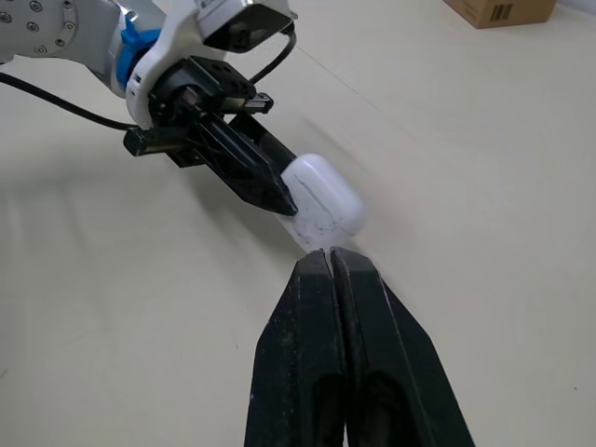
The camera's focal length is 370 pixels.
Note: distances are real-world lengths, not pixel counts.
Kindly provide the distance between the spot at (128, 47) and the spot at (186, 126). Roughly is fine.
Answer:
7 centimetres or so.
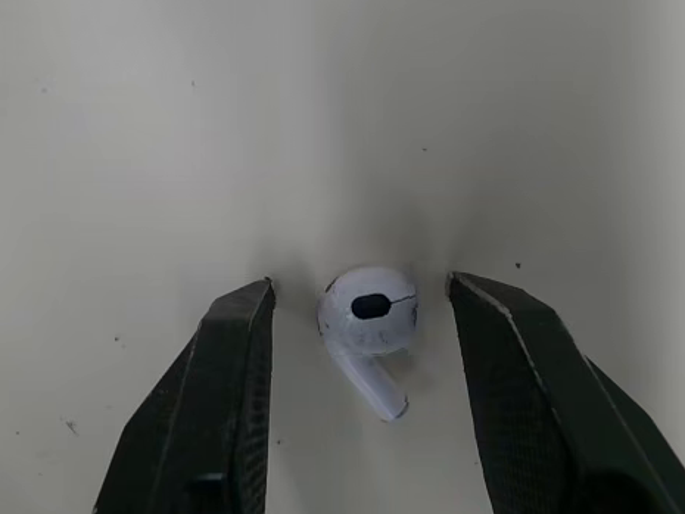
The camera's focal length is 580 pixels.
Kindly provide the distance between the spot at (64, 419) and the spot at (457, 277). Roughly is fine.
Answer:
8 centimetres or so.
